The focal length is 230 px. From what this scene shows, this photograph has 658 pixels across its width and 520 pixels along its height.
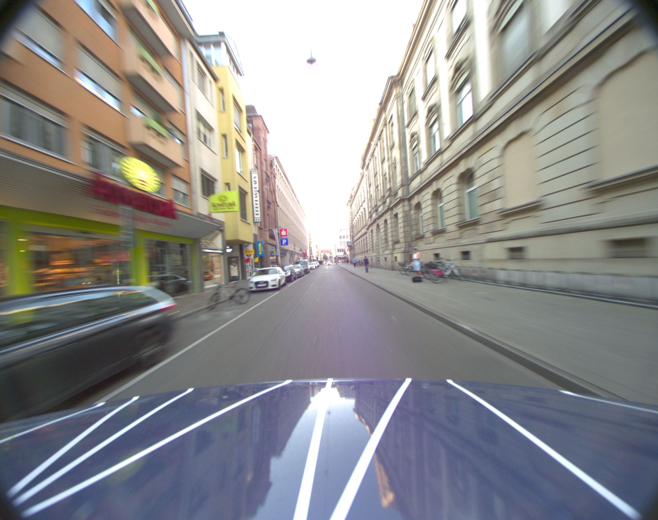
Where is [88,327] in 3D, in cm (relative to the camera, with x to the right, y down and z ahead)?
(-349, 97, 338)

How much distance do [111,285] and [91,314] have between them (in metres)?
8.17

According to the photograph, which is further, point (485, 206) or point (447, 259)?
point (447, 259)

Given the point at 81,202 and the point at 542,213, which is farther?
the point at 542,213

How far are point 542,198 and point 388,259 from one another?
17.5 meters

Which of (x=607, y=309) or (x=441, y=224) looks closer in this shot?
(x=607, y=309)

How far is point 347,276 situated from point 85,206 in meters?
19.4

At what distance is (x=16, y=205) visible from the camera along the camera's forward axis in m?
5.58

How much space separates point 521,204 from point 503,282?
320cm

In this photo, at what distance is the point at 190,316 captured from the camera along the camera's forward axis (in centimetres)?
826

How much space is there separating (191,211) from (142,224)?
6130 millimetres

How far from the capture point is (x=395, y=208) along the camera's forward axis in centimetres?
2287

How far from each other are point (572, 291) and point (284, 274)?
550 inches

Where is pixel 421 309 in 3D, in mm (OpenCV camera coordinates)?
(2802, 1479, 6964)

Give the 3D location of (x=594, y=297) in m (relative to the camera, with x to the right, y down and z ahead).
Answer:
(7.26, 1.04, 6.28)

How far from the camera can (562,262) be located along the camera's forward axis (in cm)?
715

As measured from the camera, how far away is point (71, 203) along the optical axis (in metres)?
6.35

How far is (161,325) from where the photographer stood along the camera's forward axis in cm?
421

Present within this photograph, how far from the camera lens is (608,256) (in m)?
6.01

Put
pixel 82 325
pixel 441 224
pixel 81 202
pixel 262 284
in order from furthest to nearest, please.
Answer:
pixel 441 224 > pixel 262 284 > pixel 81 202 > pixel 82 325

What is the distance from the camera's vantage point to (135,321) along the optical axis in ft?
12.5

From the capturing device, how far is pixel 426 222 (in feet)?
58.1

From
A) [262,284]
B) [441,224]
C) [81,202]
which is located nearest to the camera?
[81,202]
